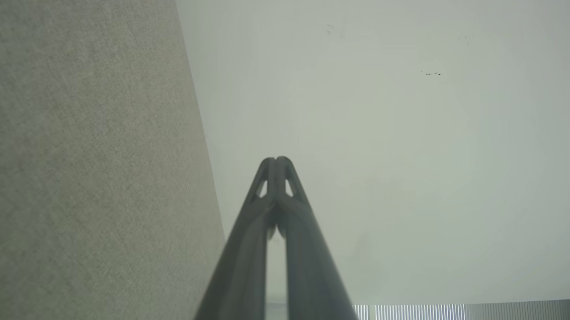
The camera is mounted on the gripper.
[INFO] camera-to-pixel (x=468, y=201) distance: 733 millimetres
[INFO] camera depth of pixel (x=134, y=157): 226 millimetres
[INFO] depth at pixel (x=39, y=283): 140 millimetres
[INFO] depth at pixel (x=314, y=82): 582 millimetres
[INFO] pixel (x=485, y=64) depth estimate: 537 millimetres
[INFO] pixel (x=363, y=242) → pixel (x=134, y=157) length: 771 millimetres
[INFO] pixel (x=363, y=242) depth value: 827 millimetres
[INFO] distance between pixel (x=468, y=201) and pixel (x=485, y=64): 405 millimetres
